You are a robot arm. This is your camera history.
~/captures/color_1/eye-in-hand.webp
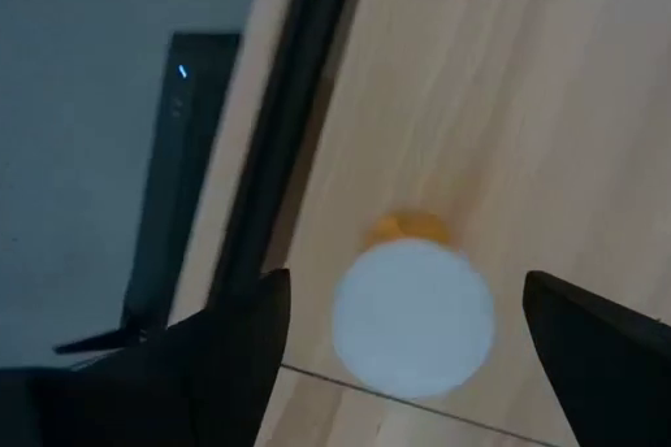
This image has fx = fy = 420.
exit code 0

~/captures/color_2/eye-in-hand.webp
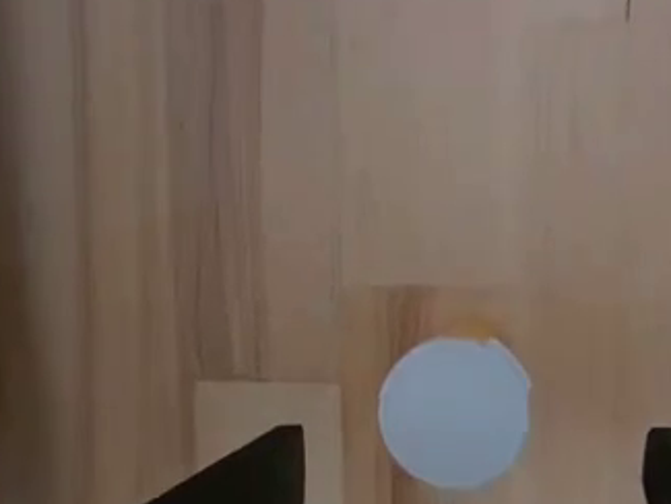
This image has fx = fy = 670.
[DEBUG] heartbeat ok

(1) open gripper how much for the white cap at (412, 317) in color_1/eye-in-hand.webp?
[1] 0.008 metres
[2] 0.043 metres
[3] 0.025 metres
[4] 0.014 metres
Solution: [2]
